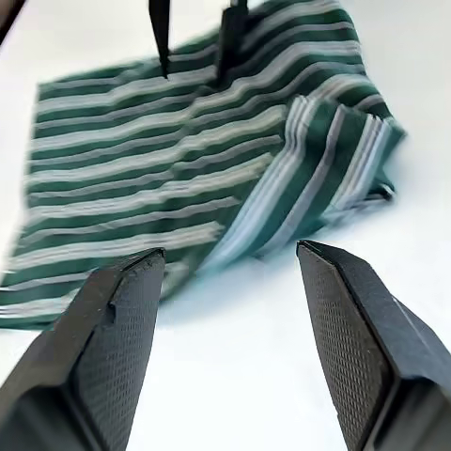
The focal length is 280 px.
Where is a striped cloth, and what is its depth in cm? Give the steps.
Position in the image: (209, 171)
Edge pixels: (26, 220), (376, 91)
Size in pixels = √((376 − 26)² + (220 − 91)²) = 373 px
Real size ≈ 32.0 cm
Distance from the camera = focal length × real size / size in pixels = 280 × 32.0 / 373 = 24.0 cm
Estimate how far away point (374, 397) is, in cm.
5.5
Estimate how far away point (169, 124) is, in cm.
27.2
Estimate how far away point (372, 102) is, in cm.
19.5
